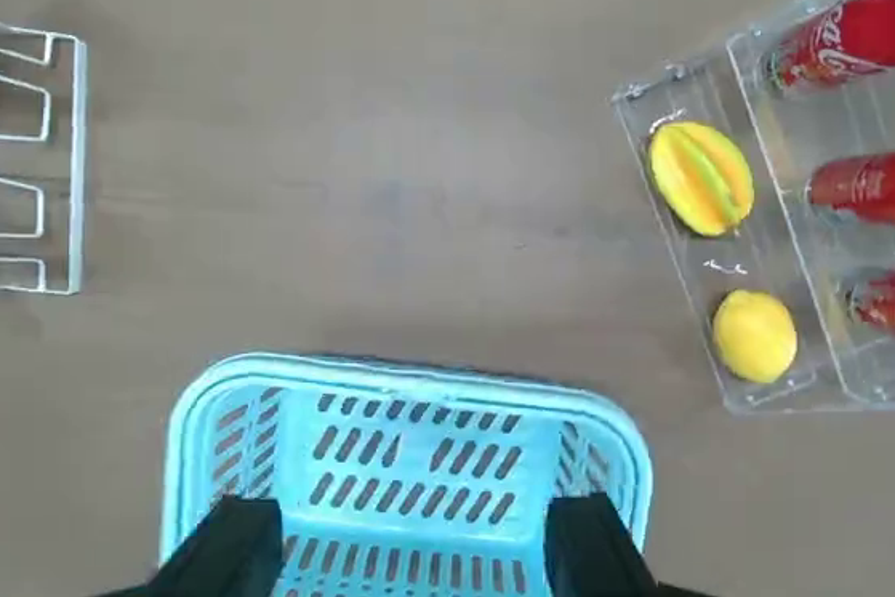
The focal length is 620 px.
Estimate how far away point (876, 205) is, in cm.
41.0
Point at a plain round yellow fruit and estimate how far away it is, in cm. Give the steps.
Location: (753, 325)
Edge pixels: (754, 292), (754, 381)
Size in pixels = 381 − 292 = 89 px
Actual size ≈ 7.9 cm
Distance from the camera = focal length × actual size ÷ size in pixels = 620 × 7.9 ÷ 89 = 55.0 cm
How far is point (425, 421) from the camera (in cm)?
58.8
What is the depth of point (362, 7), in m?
0.539
